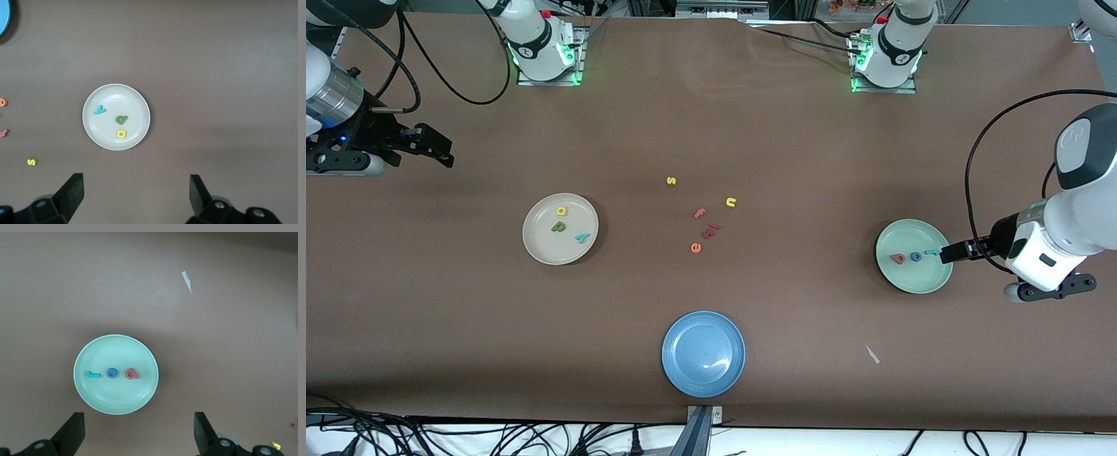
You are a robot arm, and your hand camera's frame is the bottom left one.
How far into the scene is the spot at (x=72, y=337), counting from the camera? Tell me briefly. About 44.6 cm from the camera.
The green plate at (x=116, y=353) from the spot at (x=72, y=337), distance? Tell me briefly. ~11.0 cm
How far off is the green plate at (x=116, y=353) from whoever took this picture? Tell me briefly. It's 45.1 cm away.
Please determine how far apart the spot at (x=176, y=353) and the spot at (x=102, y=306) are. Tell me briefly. They're about 21.2 cm apart.
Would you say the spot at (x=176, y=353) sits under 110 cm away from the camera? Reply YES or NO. YES
